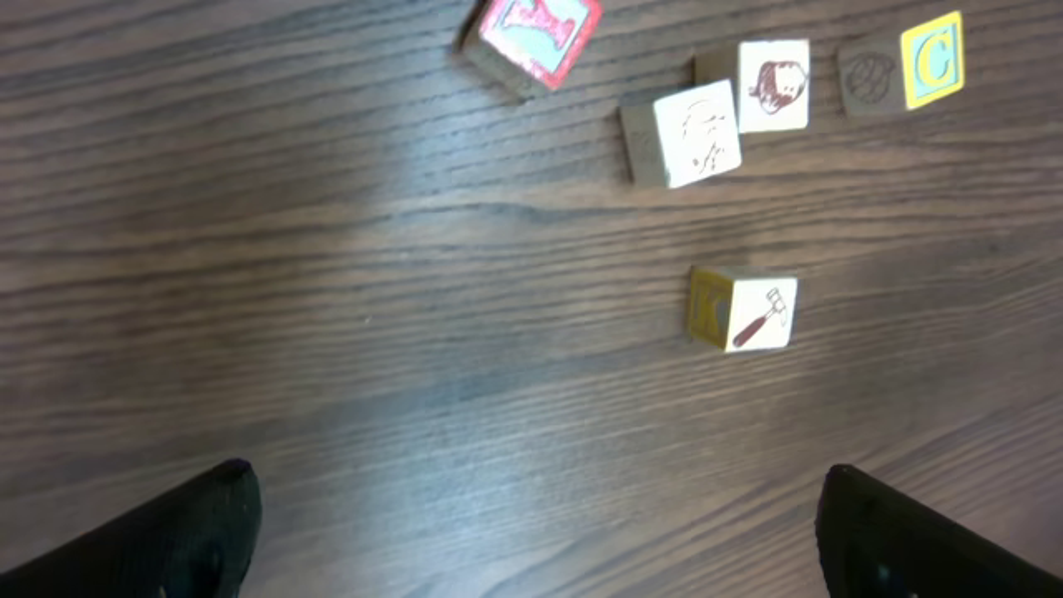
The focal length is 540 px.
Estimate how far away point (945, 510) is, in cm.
33.0
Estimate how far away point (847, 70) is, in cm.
22.7
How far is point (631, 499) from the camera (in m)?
0.256
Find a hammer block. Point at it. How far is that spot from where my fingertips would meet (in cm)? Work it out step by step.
Where the fingertips would meet: at (527, 491), depth ≈ 9.5 cm
Hammer block: at (743, 298), depth ≈ 20.8 cm
Forward = object depth − fingertip depth = 20.8 − 9.5 = 11.3 cm
Right of the fingertips ≈ 8.2 cm
Down from the fingertips ≈ -3.5 cm
Total distance = √(forward² + right² + down²) = √(11.3² + 8.2² + (-3.5)²) = 14.4 cm
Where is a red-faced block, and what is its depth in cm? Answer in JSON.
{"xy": [529, 35], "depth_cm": 16.1}
